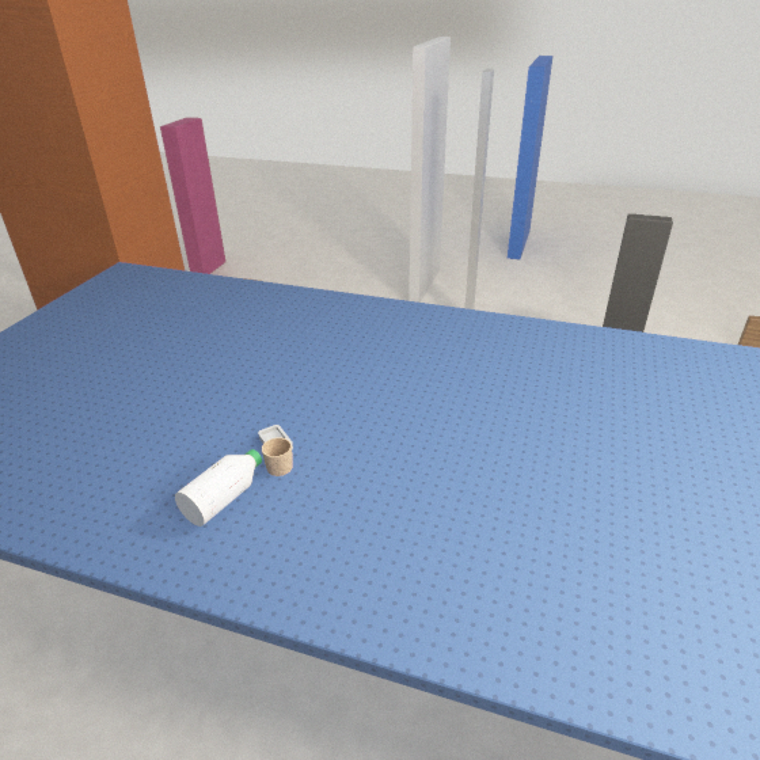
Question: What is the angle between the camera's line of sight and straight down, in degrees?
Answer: about 56 degrees

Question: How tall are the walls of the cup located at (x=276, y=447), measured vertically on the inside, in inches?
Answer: about 1.8 in

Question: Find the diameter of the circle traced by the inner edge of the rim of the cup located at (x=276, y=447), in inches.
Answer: about 1.9 in

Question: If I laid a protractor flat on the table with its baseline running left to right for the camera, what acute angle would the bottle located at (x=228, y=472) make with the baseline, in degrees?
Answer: about 56 degrees

